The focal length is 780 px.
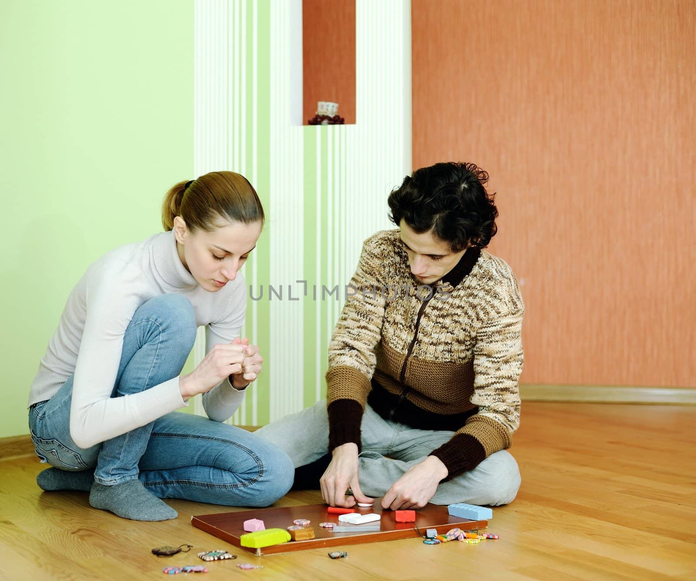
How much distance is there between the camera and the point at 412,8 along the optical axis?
381 centimetres

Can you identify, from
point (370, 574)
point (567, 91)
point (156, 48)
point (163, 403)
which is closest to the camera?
point (370, 574)

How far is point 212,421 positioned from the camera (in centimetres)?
179

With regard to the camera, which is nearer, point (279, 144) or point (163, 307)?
point (163, 307)

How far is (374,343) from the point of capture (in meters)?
1.83

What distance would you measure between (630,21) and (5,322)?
2986 millimetres

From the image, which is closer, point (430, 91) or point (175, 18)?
point (175, 18)

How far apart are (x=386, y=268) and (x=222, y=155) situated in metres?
1.12

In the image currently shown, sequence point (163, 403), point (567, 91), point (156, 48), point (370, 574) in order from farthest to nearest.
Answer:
point (567, 91)
point (156, 48)
point (163, 403)
point (370, 574)

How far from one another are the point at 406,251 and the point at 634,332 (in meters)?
2.35

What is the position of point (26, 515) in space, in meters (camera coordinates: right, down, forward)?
(-0.67, 0.47, 1.63)

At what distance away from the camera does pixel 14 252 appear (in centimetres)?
231

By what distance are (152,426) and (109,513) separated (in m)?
0.20

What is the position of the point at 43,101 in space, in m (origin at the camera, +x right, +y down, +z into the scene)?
(-0.92, -0.57, 2.37)

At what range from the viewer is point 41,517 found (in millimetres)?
1608

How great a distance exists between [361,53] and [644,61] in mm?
1618

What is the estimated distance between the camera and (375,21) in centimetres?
272

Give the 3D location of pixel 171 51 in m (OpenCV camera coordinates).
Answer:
(-0.61, -0.82, 2.70)

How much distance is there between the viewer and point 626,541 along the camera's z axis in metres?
1.49

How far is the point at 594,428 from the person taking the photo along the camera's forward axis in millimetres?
2971

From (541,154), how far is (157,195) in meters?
1.91

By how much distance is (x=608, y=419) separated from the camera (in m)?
3.18

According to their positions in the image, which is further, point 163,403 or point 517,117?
point 517,117
